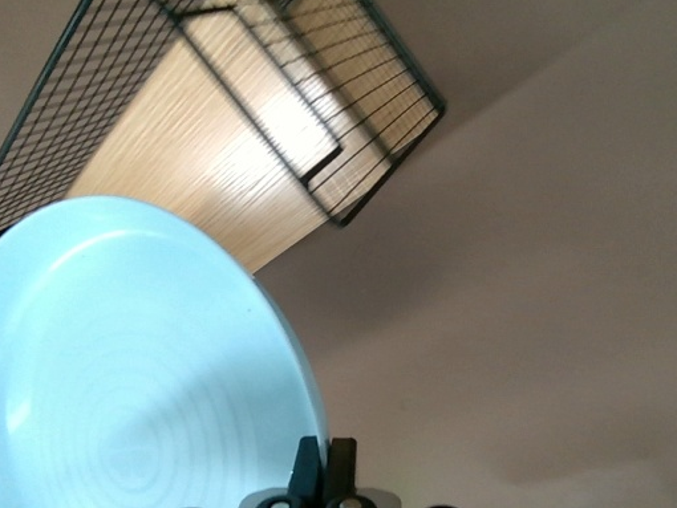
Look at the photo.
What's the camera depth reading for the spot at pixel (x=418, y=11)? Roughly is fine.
42 cm.
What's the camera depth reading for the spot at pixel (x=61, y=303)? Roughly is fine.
19 cm.
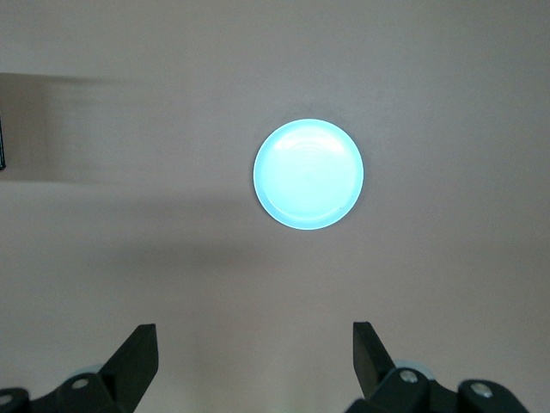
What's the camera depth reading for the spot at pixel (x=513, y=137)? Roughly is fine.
57 cm.
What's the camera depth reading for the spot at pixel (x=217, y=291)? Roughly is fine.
60 cm.
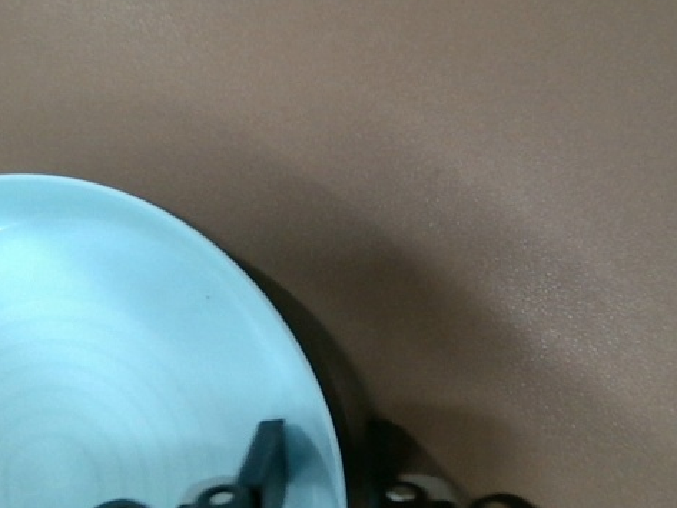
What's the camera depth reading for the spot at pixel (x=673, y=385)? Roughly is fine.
14 cm.
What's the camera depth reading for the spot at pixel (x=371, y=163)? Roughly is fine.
16 cm.
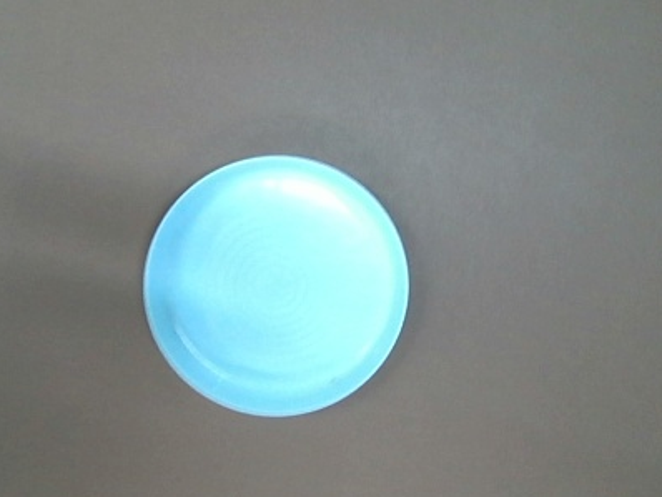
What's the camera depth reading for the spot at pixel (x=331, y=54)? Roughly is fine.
45 cm.
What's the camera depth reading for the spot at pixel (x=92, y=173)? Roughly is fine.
45 cm.
